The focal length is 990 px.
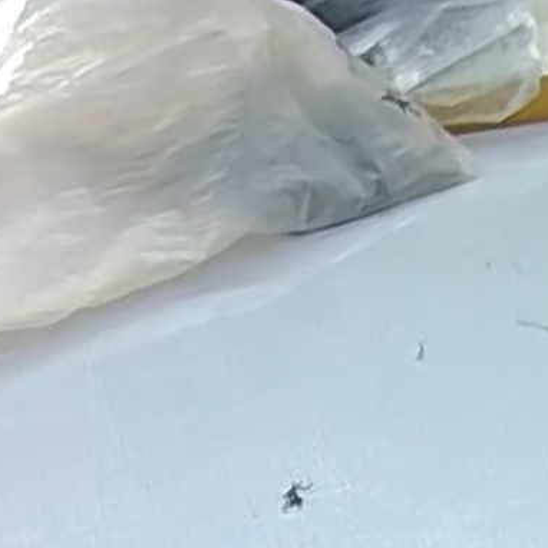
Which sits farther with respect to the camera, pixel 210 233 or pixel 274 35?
pixel 274 35

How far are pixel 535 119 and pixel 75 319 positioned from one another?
1.196 ft

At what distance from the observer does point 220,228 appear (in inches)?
21.31

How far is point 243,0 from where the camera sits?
641 mm

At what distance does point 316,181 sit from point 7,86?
19.5cm

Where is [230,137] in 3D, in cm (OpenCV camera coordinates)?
(-2.5, -7.9, 56.5)

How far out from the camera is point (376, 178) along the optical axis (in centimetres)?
60.1

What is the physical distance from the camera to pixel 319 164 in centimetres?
58.4

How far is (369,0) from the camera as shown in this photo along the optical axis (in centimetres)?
74.2

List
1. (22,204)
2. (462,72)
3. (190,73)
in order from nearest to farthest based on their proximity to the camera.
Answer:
(22,204) < (190,73) < (462,72)

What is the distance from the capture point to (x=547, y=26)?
30.51 inches

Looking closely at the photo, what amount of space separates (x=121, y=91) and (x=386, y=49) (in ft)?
0.711

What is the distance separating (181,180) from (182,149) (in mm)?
20

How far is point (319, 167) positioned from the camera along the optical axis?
1.915 feet

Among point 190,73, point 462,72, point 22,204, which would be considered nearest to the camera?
point 22,204

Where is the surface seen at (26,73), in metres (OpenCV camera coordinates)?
(-0.150, -0.122, 0.591)

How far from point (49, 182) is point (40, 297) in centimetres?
7.0

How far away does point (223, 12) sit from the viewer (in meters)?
0.627

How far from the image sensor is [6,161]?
528 mm

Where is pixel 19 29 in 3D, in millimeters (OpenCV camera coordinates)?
(-169, -162, 644)

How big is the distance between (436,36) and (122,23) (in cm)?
22.2

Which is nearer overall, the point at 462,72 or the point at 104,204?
the point at 104,204
